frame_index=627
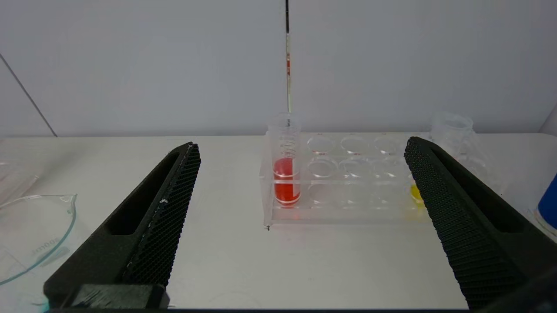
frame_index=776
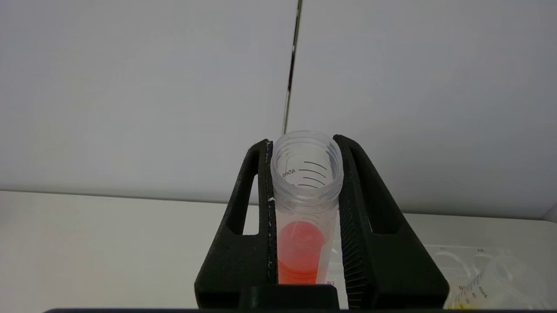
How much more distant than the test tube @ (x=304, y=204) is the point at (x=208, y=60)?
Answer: Close to 152 mm.
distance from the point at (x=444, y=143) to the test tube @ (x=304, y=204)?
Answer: Roughly 286 mm in a straight line.
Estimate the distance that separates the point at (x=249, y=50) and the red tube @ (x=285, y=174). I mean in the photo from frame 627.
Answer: 195 mm or so.
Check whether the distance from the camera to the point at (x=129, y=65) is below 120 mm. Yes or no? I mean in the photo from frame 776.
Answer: No
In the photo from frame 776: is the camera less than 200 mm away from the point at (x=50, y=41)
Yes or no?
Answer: No
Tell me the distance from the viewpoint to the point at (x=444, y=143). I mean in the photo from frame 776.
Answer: Around 325 mm.
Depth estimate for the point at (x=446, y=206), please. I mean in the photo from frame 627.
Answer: Depth: 94 mm.
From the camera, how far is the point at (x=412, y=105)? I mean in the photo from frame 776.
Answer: Somewhere near 293 mm.
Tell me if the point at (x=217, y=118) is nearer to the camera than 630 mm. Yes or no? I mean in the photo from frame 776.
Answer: Yes
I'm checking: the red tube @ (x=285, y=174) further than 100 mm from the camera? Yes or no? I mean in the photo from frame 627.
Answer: Yes
